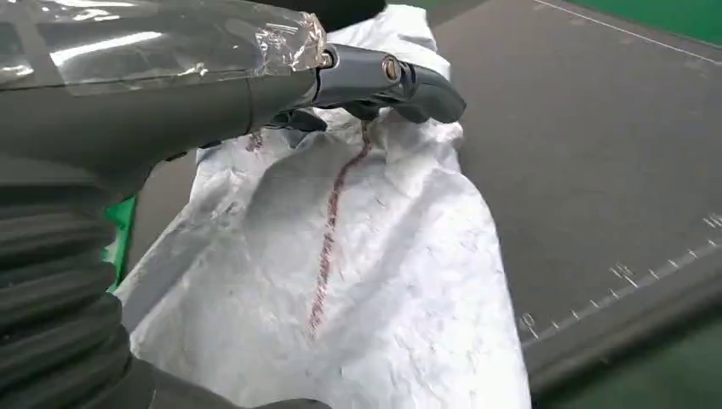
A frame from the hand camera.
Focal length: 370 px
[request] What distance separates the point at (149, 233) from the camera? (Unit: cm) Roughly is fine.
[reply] 29 cm
